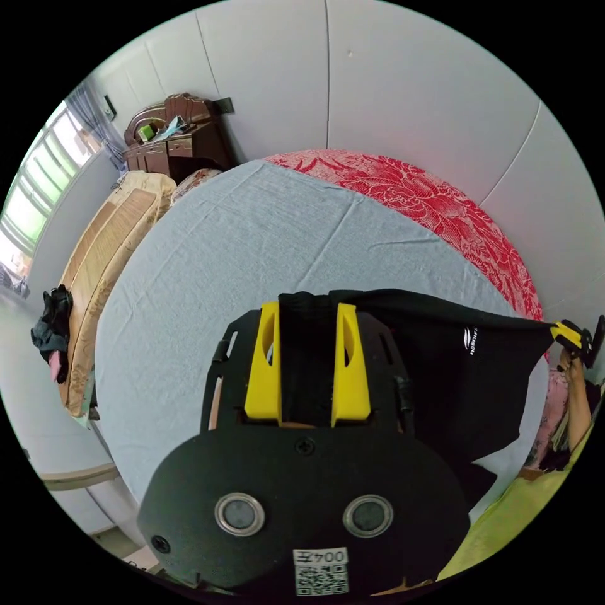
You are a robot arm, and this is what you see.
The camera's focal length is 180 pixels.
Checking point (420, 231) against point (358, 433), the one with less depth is point (358, 433).
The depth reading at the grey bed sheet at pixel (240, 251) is 0.360 m.
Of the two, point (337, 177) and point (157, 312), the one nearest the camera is point (157, 312).
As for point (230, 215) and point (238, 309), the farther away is point (230, 215).
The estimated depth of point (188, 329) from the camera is 0.307 m.
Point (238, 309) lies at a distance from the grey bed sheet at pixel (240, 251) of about 0.133 m.
